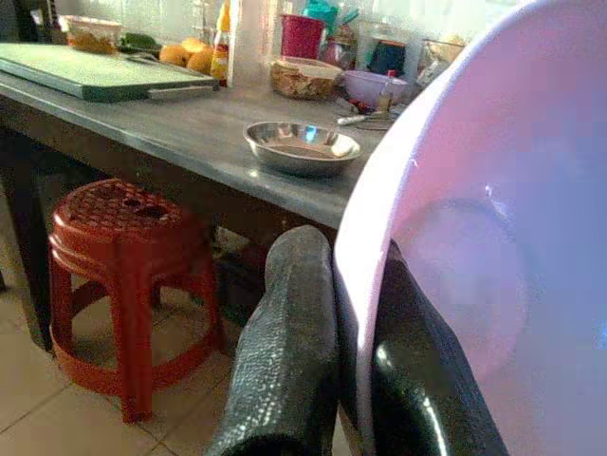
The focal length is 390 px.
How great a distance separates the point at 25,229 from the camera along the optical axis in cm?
77.3

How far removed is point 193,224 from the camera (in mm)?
767

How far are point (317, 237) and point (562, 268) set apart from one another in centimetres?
10.3

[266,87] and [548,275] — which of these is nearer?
[548,275]

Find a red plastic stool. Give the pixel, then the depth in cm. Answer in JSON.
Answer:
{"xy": [127, 247], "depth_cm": 66.9}

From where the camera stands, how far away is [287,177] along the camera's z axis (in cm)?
39.6

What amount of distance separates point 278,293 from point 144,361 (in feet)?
2.618

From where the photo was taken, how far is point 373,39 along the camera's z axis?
899 millimetres

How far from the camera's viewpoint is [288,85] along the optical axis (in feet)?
2.538

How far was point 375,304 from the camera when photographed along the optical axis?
0.060m

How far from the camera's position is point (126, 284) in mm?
678

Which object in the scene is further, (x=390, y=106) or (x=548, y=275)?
(x=390, y=106)

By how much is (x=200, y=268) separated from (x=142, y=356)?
0.205m

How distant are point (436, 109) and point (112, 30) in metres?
0.956

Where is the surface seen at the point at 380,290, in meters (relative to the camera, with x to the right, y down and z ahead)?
(0.013, 0.011, 0.066)

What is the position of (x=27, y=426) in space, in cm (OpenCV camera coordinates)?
(-57.5, 42.2, 80.8)

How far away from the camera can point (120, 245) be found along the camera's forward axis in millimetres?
667

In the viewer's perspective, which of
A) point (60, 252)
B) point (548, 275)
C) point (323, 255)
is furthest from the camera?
point (60, 252)
